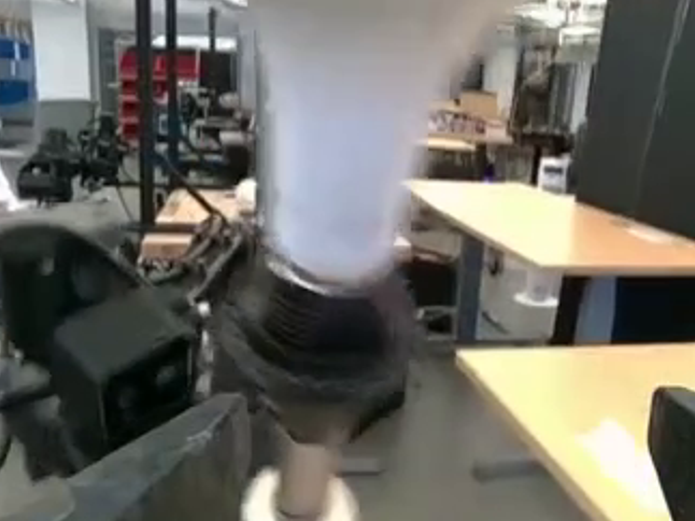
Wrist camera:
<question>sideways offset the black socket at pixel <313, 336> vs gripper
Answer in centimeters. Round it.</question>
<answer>3 to the left</answer>
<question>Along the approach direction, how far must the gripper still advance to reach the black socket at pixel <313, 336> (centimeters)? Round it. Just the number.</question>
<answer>7</answer>
